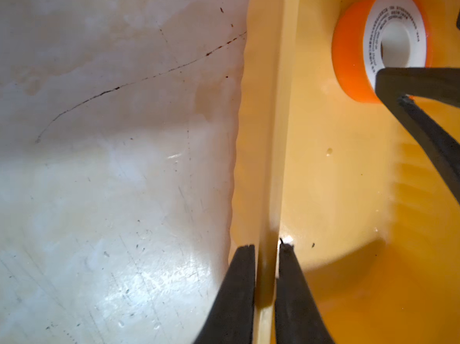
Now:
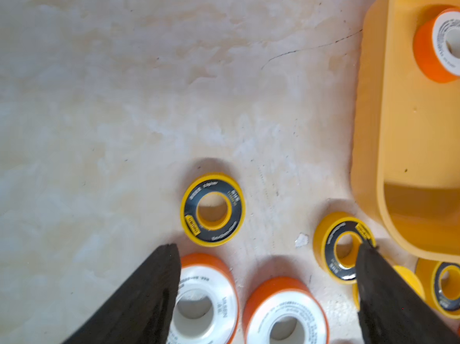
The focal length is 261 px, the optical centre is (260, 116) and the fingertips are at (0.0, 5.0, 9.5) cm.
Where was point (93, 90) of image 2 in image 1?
out of view
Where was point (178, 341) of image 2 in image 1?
out of view
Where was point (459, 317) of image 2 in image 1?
out of view
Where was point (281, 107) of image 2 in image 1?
[101, 208]
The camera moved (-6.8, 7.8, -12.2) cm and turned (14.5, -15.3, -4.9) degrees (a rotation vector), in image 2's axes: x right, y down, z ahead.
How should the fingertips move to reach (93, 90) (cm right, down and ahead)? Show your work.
In image 1: out of view, so can't triangulate
Depth ≈ 22.3 cm
Right of the camera = (x - centre x) × depth / focal length = (93 - 260) × 22.3 / 261 = -14.3 cm
Down from the camera = (y - centre y) × depth / focal length = (90 - 116) × 22.3 / 261 = -2.2 cm
From the fingertips = (right, down, depth) - fingertips = (-14.3, -2.2, 22.3) - (0.0, 5.0, 9.5) = (-14.3, -7.2, 12.8) cm
Would closing now pinch that exact spot? no
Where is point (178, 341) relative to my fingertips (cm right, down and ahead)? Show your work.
In image 1: out of view, so can't triangulate
Depth ≈ 19.1 cm
Right of the camera ≈ -6.0 cm
Down from the camera ≈ 15.5 cm
From the fingertips = (right, down, depth) - fingertips = (-6.0, 15.5, 19.1) - (0.0, 5.0, 9.5) = (-6.0, 10.5, 9.6) cm
Would closing now pinch that exact spot? no
